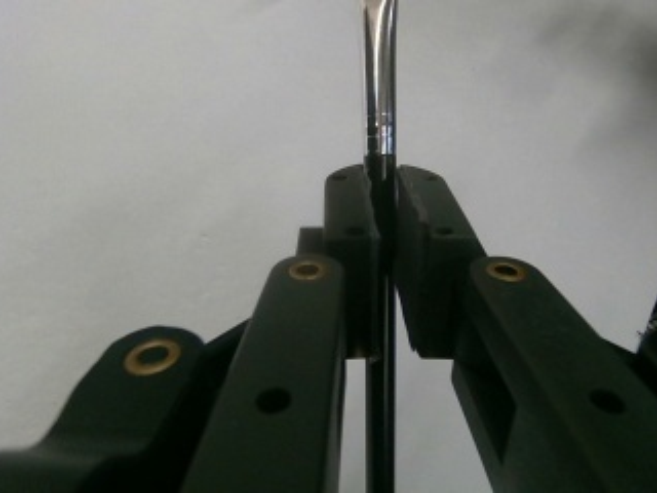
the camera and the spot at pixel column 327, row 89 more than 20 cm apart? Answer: Yes
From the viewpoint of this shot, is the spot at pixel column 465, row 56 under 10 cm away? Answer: No
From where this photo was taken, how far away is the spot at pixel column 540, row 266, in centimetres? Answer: 21.3
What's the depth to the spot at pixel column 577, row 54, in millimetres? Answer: 308
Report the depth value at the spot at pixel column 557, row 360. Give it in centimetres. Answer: 5.7
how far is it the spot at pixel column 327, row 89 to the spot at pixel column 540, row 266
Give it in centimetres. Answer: 15.0
